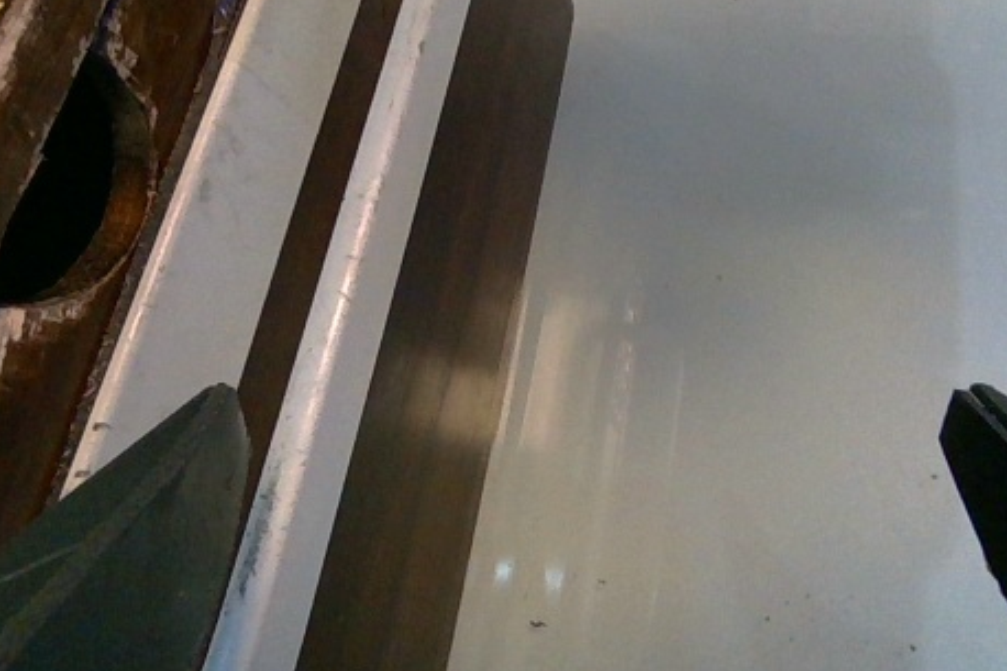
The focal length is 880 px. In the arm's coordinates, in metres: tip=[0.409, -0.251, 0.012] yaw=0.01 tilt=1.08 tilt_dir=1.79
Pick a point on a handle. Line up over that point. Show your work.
Handle: pixel (335, 289)
Going straight down, the gripper lands at: (755, 607)
Gap right in the picture ≈ -0.044 m
Gap up in the picture ≈ 0.028 m
Picture right, in the arm's axes = (cos(yaw), sin(yaw)) = (cos(0.01), sin(0.01)) = (1.000, 0.010)
Picture up, in the arm's axes = (-sin(yaw), cos(yaw)) = (-0.010, 1.000)
Move = gap right × picture right + gap up × picture up = -0.044 × (1.000, 0.010) + 0.028 × (-0.010, 1.000) = (-0.044, 0.028) m
Goal = tip + move = (0.409, -0.251) + (-0.044, 0.028) = (0.365, -0.223) m
Length of the move = √((-0.044)² + 0.028²) = 0.052 m
Lined up already (within 0.02 m)? 0.052 ≥ 0.02, so no
